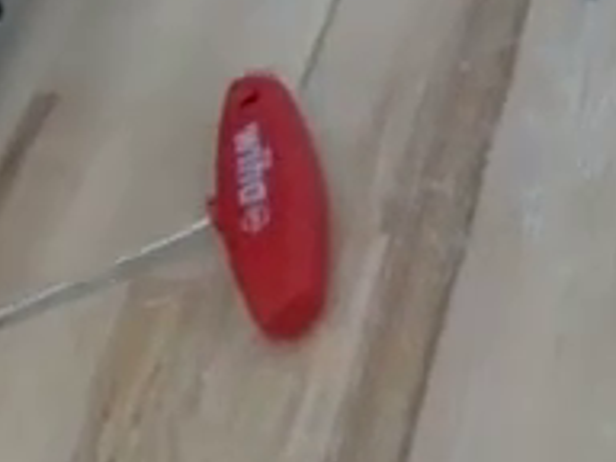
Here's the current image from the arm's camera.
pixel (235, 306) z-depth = 9.6 in.
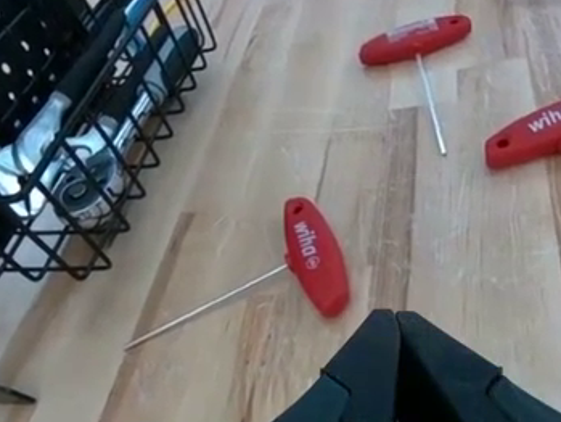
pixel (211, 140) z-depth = 15.1 in.
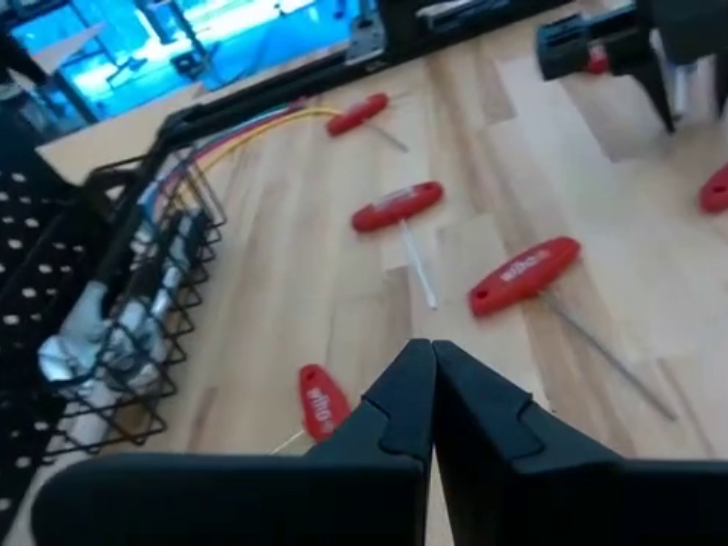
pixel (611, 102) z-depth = 15.6 in.
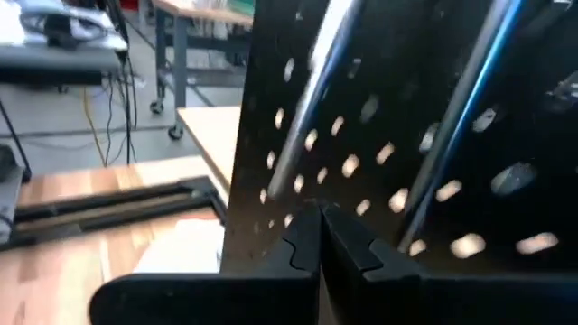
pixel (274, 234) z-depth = 6.9 in.
